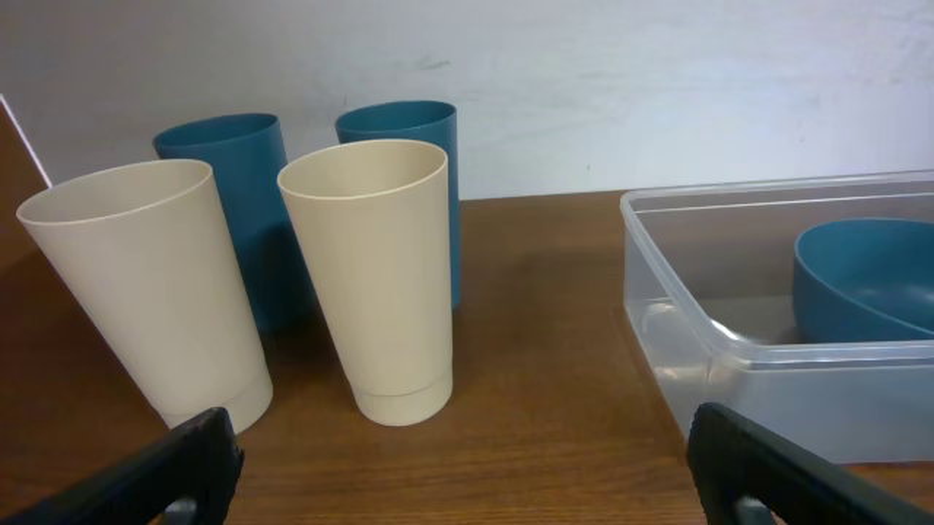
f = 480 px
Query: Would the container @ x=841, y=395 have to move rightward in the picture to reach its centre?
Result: No
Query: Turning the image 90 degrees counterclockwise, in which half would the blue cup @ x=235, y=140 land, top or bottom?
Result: Bottom
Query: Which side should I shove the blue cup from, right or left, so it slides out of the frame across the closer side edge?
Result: Right
